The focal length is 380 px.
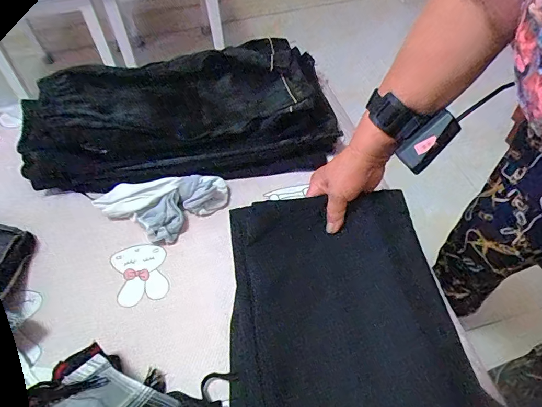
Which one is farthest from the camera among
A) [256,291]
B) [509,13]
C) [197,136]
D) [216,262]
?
[197,136]

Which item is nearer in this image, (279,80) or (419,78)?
(419,78)

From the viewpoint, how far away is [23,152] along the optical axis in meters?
0.63

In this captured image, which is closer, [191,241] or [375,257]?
[375,257]

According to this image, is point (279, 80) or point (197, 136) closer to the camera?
point (197, 136)

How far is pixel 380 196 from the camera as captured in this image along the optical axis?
1.629 ft

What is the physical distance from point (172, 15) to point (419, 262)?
2078 millimetres

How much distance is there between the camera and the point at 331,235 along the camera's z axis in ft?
1.61

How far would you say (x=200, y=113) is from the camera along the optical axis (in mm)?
714

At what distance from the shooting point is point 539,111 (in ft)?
0.82

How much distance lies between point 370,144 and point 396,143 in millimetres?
32

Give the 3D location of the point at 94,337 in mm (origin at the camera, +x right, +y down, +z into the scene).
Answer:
(-224, 169, 478)

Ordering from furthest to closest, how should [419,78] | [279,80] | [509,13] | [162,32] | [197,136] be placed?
1. [162,32]
2. [279,80]
3. [197,136]
4. [419,78]
5. [509,13]

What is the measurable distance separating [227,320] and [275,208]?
0.522ft

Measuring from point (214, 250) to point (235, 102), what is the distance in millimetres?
312

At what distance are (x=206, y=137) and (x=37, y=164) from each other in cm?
28.2

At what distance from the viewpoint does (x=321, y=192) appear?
0.50 metres

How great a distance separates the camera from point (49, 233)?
586 millimetres

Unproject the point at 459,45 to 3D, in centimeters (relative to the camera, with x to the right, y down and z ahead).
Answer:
(18.5, -15.5, 37.0)

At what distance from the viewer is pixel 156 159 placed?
2.003 ft

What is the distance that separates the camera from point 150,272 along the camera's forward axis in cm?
53.7

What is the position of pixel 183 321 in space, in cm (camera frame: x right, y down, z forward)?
(-11.4, 15.4, 49.2)

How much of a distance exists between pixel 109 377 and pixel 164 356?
0.288 ft
